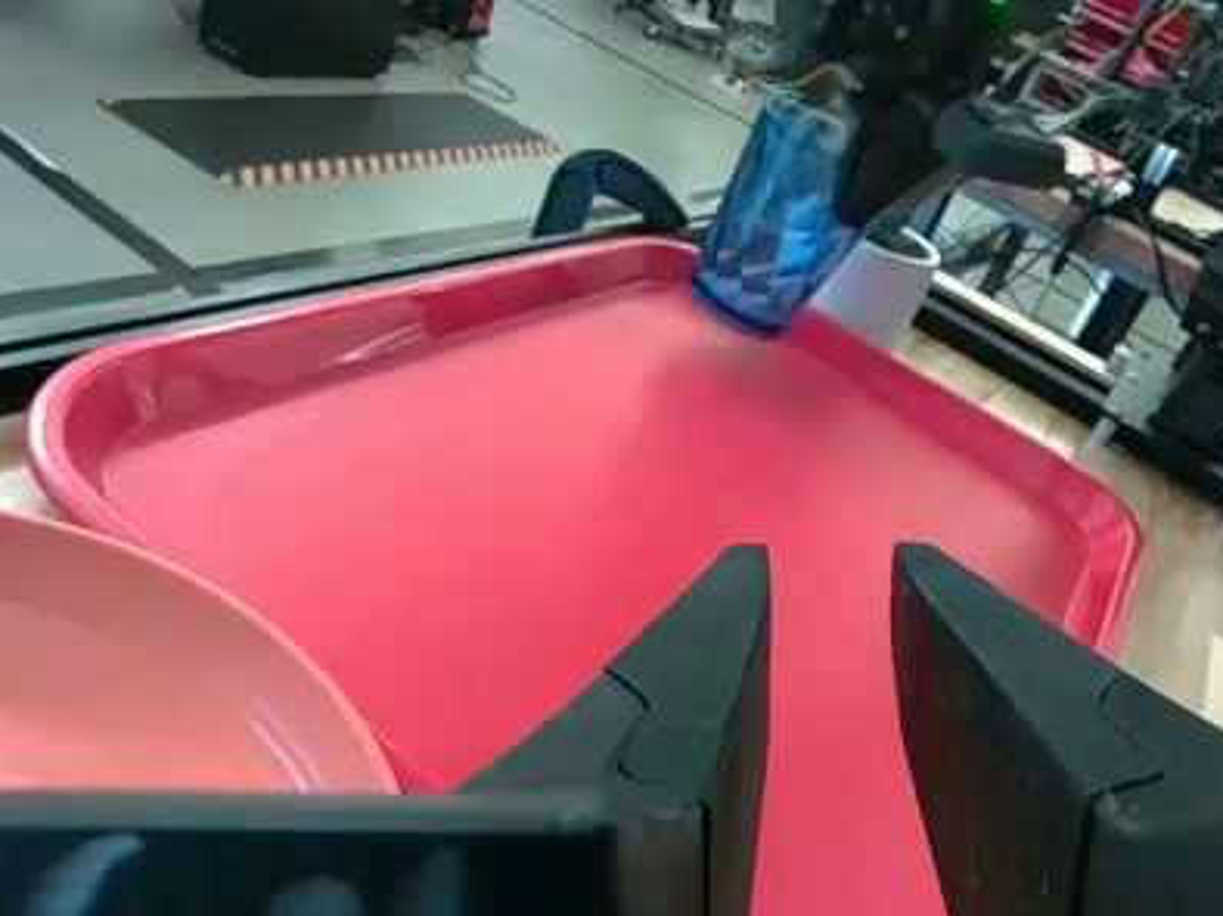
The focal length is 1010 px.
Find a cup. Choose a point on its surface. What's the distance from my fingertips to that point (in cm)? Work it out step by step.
Where the fingertips would meet: pixel (841, 594), depth ≈ 11.0 cm
Cup: pixel (774, 209), depth ≈ 54.1 cm
Ahead = object depth - fingertip depth = 54.1 - 11.0 = 43.1 cm
Right of the fingertips ≈ 0.4 cm
Down from the fingertips ≈ -13.1 cm
Straight-line distance = sqrt(ahead^2 + right^2 + down^2) = sqrt(43.1^2 + 0.4^2 + (-13.1)^2) = 45.0 cm
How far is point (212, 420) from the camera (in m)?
0.366
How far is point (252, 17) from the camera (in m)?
3.189
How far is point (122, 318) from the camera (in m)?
0.373
